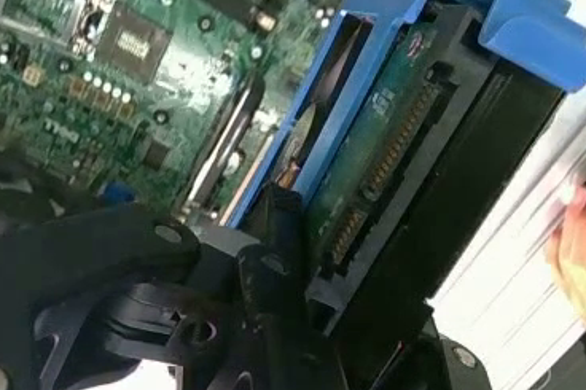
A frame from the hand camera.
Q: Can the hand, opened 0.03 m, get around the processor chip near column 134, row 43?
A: no
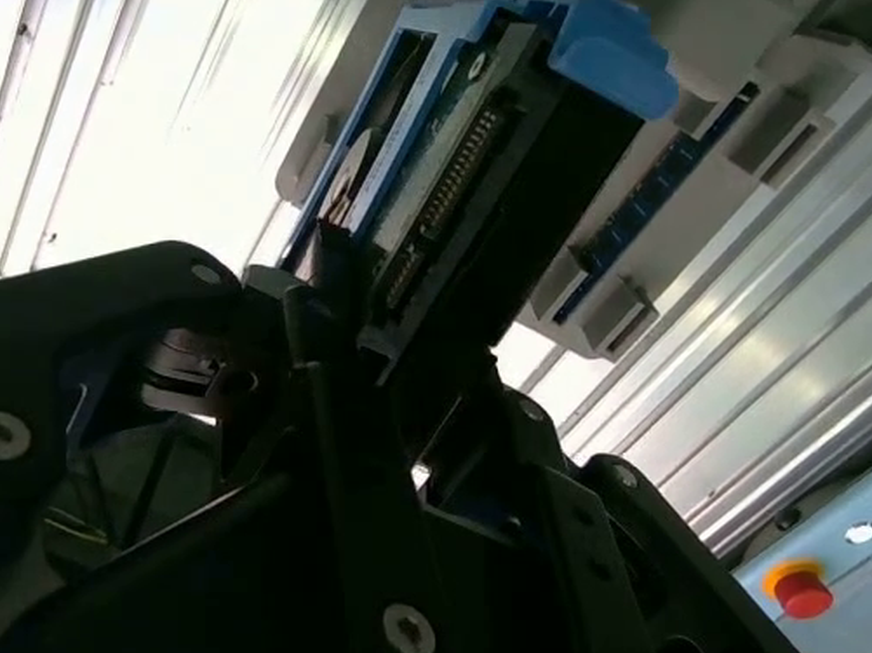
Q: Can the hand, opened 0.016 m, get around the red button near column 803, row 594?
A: no
